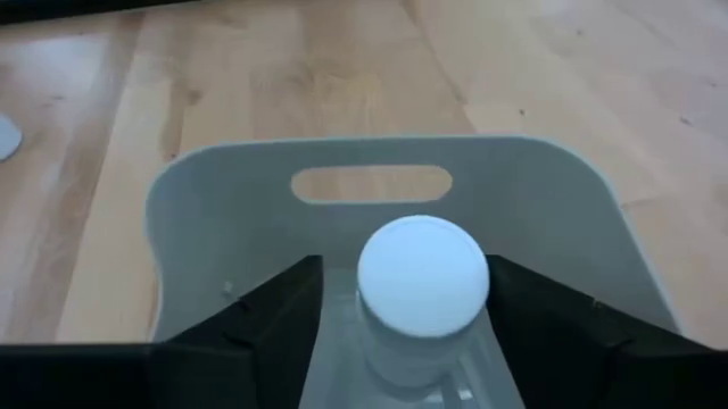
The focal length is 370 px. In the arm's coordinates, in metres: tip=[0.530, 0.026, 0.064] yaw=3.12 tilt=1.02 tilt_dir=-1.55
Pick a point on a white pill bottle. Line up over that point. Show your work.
White pill bottle: at (423, 285)
Where the gripper would land: (401, 268)
Offset right in the picture ≈ 0.005 m
Offset up in the picture ≈ -0.011 m
Picture right, in the arm's axes = (cos(yaw), sin(yaw)) = (cos(3.12), sin(3.12)) = (-1.000, 0.022)
Picture up, in the arm's axes = (-sin(yaw), cos(yaw)) = (-0.022, -1.000)
Move = offset right × picture right + offset up × picture up = 0.005 × (-1.000, 0.022) + (-0.011) × (-0.022, -1.000) = (-0.005, 0.011) m
Target = tip + move = (0.530, 0.026) + (-0.005, 0.011) = (0.525, 0.037) m
Distance to move = √((-0.005)² + 0.011²) = 0.012 m
Already lined up (within 0.02 m)? 0.012 < 0.02, so yes
